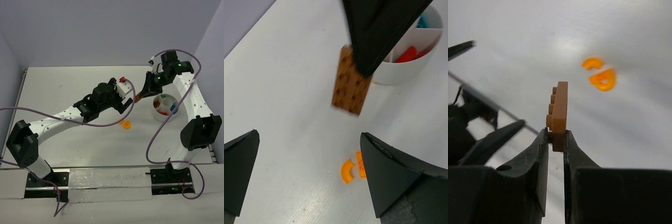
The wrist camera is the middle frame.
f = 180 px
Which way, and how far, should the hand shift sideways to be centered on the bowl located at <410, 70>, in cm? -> right 16.9 cm
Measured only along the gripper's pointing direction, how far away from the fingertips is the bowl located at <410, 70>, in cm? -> 18.2 cm
